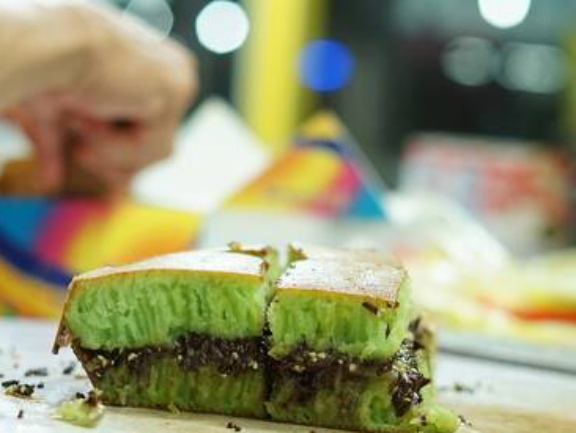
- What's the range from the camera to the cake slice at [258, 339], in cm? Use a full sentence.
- Seen from the camera, the cake slice at [258, 339] lies at a depth of 52.1 centimeters.
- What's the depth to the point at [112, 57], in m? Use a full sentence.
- From the lens, the point at [112, 57] is about 0.762 meters away.
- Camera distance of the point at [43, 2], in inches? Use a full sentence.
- Seen from the camera, the point at [43, 2] lies at a depth of 28.3 inches.
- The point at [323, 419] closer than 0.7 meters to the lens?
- yes
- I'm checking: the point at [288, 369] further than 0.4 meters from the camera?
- yes
